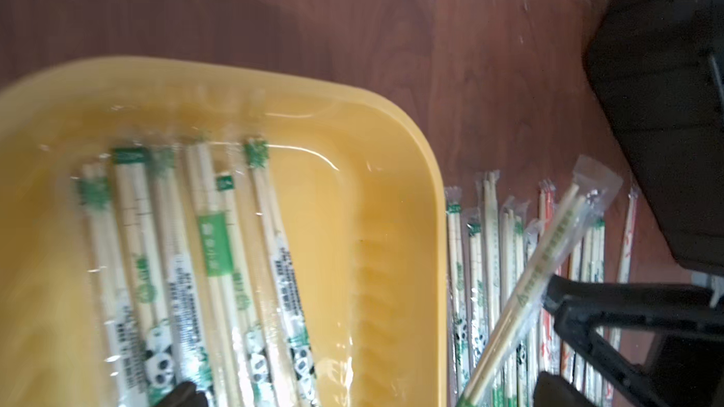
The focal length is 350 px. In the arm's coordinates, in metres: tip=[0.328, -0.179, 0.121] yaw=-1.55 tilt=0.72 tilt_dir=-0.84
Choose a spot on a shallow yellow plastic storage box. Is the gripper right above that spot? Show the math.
Shallow yellow plastic storage box: pixel (384, 274)
Spot straight below the gripper: (265, 286)
Error right in the picture: about 0.057 m
Error up in the picture: about 0.002 m
Picture right, in the arm's axes = (cos(yaw), sin(yaw)) = (cos(-1.55), sin(-1.55)) = (0.021, -1.000)
Picture up, in the arm's axes = (-sin(yaw), cos(yaw)) = (1.000, 0.021)
Move = error right * picture right + error up * picture up = 0.057 * (0.021, -1.000) + 0.002 * (1.000, 0.021) = (0.003, -0.057) m
New position = tip + move = (0.328, -0.179) + (0.003, -0.057) = (0.331, -0.236) m
Length of the move = sqrt(0.003^2 + (-0.057)^2) = 0.057 m
Lined up (within 0.02 m)? 0.057 >= 0.02, so no
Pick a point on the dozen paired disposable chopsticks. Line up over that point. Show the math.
Dozen paired disposable chopsticks: pixel (217, 257)
Spot straight below the gripper: (265, 286)
Error right in the picture: about -0.024 m
Error up in the picture: about 0.016 m
Picture right, in the arm's axes = (cos(yaw), sin(yaw)) = (cos(-1.55), sin(-1.55)) = (0.021, -1.000)
Picture up, in the arm's axes = (-sin(yaw), cos(yaw)) = (1.000, 0.021)
Move = error right * picture right + error up * picture up = -0.024 * (0.021, -1.000) + 0.016 * (1.000, 0.021) = (0.015, 0.024) m
New position = tip + move = (0.328, -0.179) + (0.015, 0.024) = (0.343, -0.155) m
Length of the move = sqrt(0.015^2 + 0.024^2) = 0.028 m
Lined up already (within 0.02 m)? 0.028 >= 0.02, so no
